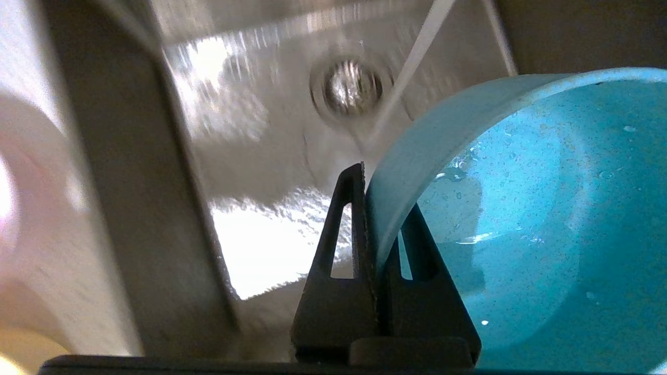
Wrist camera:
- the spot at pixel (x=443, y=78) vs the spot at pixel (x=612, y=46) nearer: spot at pixel (x=612, y=46)
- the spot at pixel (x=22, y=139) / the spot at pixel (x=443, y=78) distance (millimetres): 461
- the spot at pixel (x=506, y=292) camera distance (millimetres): 156
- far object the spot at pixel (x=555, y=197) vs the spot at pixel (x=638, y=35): spot at pixel (x=638, y=35)
